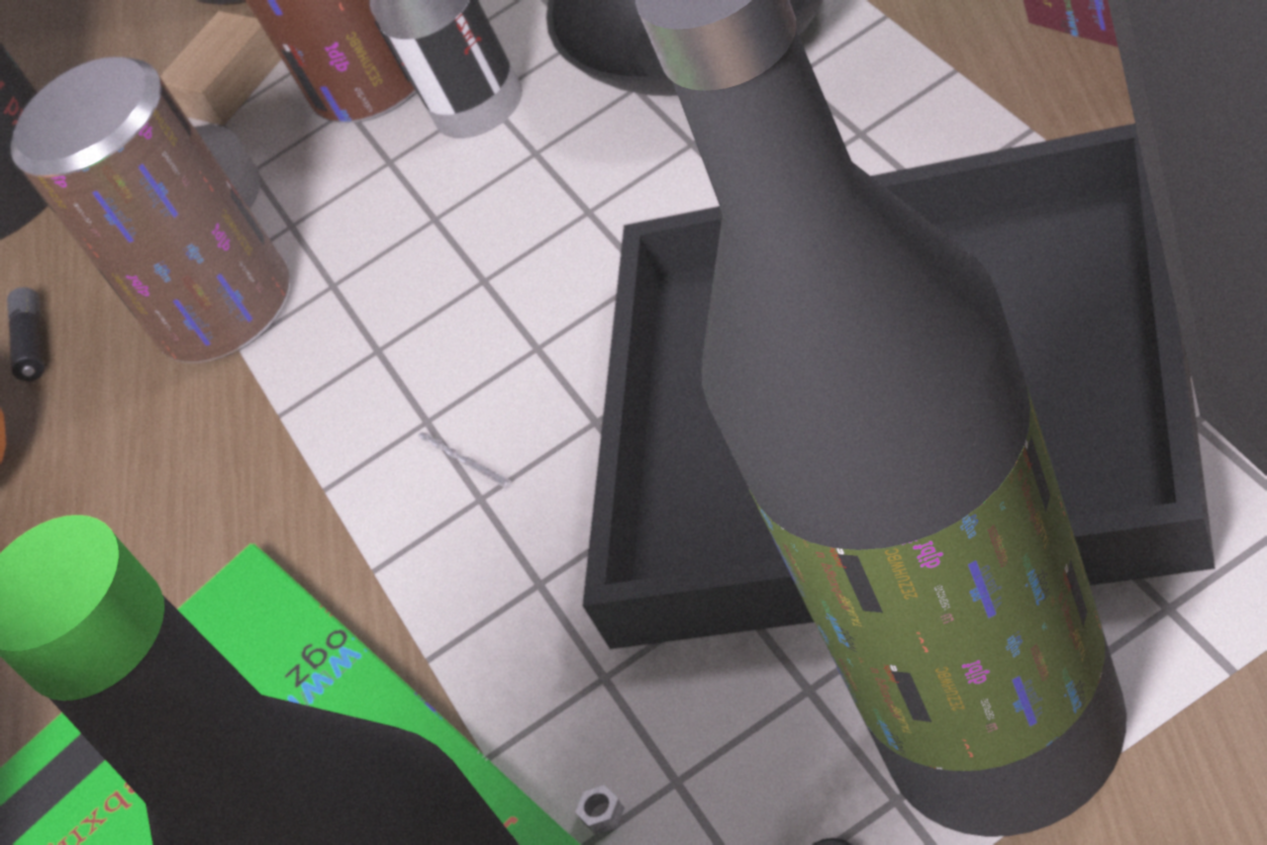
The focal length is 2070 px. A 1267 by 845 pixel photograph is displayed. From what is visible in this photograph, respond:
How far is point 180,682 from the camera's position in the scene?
39.2 cm

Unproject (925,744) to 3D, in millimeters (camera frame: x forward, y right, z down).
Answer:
(584, 83, 91)

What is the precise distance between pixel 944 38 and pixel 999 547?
0.39m

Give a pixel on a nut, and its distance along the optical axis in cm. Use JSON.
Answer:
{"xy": [593, 801], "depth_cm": 67.1}

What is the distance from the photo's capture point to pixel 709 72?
0.43 m

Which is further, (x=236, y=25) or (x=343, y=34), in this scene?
(x=236, y=25)

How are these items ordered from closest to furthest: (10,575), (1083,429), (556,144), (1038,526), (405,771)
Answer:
(10,575) → (405,771) → (1038,526) → (1083,429) → (556,144)

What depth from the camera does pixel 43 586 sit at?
378 millimetres

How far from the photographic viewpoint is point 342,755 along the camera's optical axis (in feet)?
1.42

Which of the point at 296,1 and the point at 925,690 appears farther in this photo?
the point at 296,1

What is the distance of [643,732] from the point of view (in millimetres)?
686

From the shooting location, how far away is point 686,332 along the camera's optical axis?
0.79m

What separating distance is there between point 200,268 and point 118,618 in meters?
0.49

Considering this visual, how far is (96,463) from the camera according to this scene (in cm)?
86.7

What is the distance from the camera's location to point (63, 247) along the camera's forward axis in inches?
38.32

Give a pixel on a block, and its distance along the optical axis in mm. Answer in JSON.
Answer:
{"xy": [221, 67], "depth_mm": 982}

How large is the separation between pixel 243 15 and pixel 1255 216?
701 mm

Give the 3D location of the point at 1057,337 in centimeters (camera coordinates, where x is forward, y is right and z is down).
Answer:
(72.8, 15.0, -3.0)

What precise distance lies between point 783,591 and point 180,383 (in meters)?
0.33
